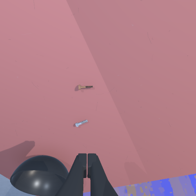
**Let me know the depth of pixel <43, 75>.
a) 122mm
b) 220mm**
b

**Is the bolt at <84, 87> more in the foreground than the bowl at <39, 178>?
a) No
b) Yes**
b

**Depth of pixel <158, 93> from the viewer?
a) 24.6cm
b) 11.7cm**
a

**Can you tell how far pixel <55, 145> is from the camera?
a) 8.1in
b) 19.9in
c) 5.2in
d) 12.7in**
d

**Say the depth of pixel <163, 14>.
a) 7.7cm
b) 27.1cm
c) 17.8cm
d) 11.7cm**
c

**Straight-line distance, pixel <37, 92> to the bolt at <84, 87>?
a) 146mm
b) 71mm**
b

